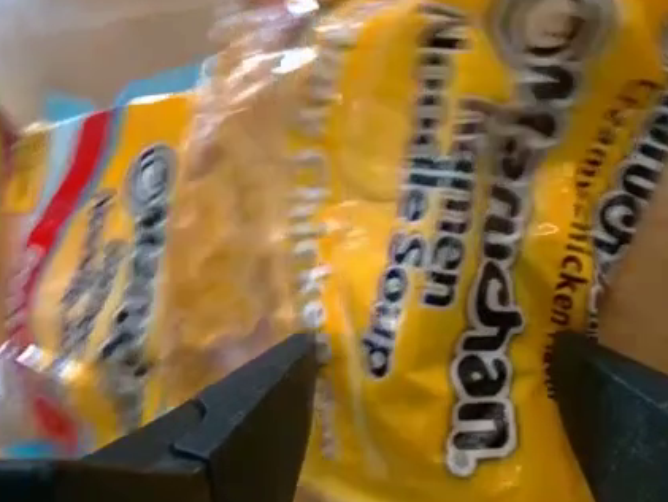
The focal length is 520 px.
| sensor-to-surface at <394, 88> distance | 103 mm |
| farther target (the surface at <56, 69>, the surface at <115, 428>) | The surface at <56, 69> |
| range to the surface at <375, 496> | 107 mm |
